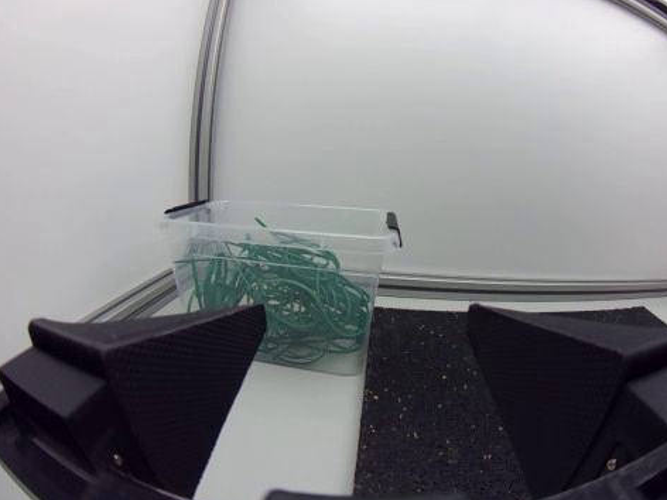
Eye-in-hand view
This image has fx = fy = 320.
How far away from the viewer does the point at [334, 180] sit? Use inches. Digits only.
24.2

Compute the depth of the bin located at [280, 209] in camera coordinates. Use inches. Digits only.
19.0

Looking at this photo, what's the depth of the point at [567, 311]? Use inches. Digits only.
18.7

